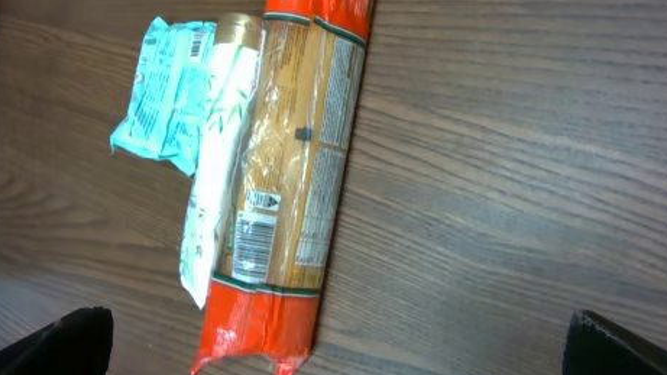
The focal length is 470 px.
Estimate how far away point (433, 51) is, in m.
0.338
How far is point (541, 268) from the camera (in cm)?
29.1
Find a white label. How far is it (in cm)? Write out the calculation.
Location: (330, 159)
Edge pixels: (309, 265), (332, 150)
Apparent span = √((332 - 309)² + (265 - 150)²) = 117 px
Physical span ≈ 8.1 cm
Depth = focal length × physical span / apparent span = 470 × 8.1 / 117 = 32.5 cm
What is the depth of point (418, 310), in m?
0.315
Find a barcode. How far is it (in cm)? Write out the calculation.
Location: (253, 246)
Edge pixels: (248, 281), (257, 213)
Apparent span = √((257 - 248)² + (281 - 213)²) = 69 px
Physical span ≈ 4.3 cm
Depth = focal length × physical span / apparent span = 470 × 4.3 / 69 = 29.3 cm
